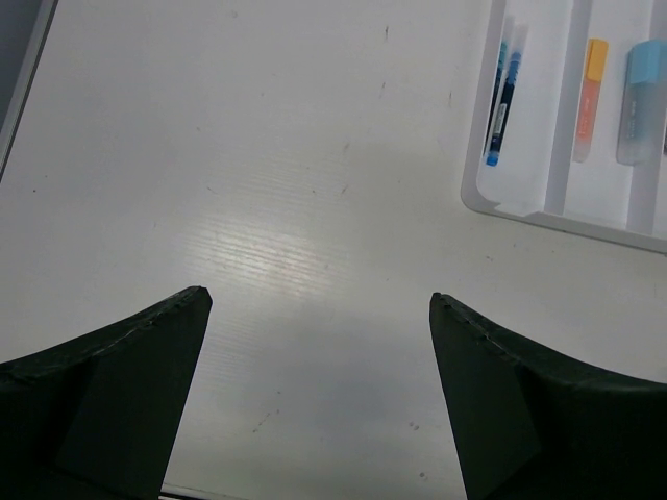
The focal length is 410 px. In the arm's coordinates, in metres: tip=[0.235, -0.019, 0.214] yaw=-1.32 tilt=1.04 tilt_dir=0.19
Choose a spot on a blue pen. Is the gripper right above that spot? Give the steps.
Blue pen: pixel (522, 30)
Going straight down, the gripper lands at: (304, 309)
Gap right in the image ≈ 0.206 m
Gap up in the image ≈ 0.267 m
Image right, in the arm's axes = (cos(yaw), sin(yaw)) = (cos(-1.32), sin(-1.32)) = (0.248, -0.969)
Image up, in the arm's axes = (-sin(yaw), cos(yaw)) = (0.969, 0.248)
Move = gap right × image right + gap up × image up = 0.206 × (0.248, -0.969) + 0.267 × (0.969, 0.248) = (0.310, -0.133) m
New position = tip + move = (0.235, -0.019) + (0.310, -0.133) = (0.545, -0.152) m
Distance to move = √(0.310² + (-0.133)²) = 0.337 m
Lined up (within 0.02 m)? 0.337 ≥ 0.02, so no
